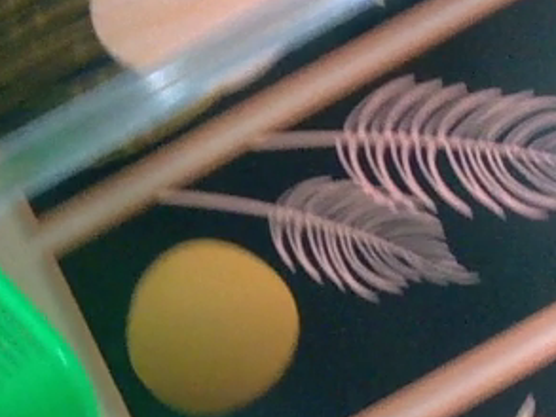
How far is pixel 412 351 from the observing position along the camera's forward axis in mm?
732

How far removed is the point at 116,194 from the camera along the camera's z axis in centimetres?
83.5

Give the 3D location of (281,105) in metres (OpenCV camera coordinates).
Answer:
(0.006, -0.110, 0.824)

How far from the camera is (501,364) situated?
711mm

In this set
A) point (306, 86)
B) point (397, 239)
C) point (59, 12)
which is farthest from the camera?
point (306, 86)

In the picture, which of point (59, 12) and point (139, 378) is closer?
point (59, 12)

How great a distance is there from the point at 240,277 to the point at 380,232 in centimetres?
15.3

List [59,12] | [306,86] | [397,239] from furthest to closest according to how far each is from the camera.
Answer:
1. [306,86]
2. [397,239]
3. [59,12]

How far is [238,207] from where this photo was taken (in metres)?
0.805

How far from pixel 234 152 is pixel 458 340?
12.15 inches

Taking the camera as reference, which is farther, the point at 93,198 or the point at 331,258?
the point at 93,198

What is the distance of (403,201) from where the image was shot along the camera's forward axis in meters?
0.772

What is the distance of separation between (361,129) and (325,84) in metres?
0.066

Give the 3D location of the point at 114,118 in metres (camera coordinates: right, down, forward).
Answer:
(-0.173, -0.095, 0.833)

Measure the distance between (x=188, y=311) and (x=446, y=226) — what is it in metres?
0.281

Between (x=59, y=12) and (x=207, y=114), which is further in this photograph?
(x=207, y=114)

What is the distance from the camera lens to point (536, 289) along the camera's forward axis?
0.723 meters

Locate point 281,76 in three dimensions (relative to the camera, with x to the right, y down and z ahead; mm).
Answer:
(6, -142, 832)

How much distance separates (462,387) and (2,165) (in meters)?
0.534

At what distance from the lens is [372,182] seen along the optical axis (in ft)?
2.571

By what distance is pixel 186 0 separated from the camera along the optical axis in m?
0.762

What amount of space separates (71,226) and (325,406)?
337mm

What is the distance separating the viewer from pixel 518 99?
77.7 centimetres
